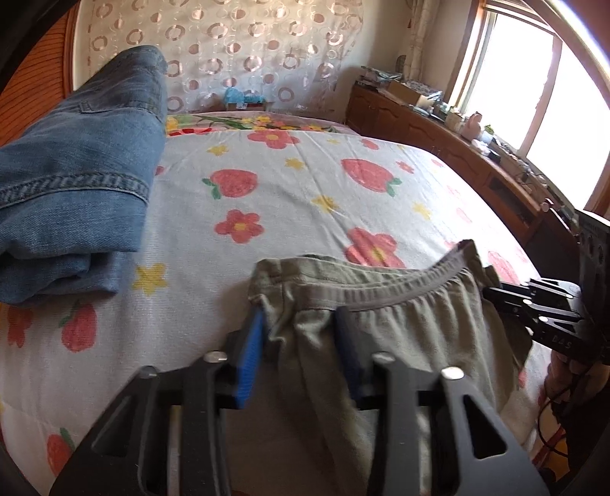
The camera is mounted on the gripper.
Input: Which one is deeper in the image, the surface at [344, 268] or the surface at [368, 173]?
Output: I'd go with the surface at [368, 173].
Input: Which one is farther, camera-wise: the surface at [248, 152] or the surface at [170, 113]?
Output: The surface at [170, 113] is the more distant one.
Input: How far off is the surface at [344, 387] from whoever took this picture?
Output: That's 3.8 inches.
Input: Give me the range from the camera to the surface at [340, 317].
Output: Looks like 4.0 inches.
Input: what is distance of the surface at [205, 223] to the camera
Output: It's roughly 6.3 inches from the lens.
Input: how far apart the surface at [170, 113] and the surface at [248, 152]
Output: My estimate is 69.3 inches.
